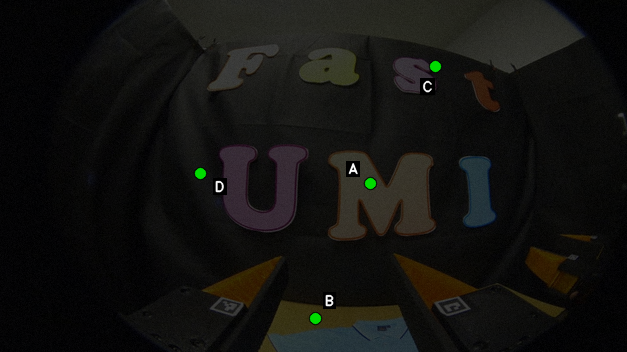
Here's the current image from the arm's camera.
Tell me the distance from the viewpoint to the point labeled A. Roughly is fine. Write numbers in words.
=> five hundred seventy millimetres
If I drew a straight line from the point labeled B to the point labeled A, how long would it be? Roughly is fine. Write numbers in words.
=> five hundred twenty-three millimetres
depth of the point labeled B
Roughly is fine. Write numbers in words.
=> four hundred seventy-five millimetres
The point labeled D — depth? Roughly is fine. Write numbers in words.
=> six hundred fifty-two millimetres
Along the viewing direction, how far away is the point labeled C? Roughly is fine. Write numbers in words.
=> six hundred sixty-two millimetres
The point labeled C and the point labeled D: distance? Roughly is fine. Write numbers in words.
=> one thousand one hundred twenty-three millimetres
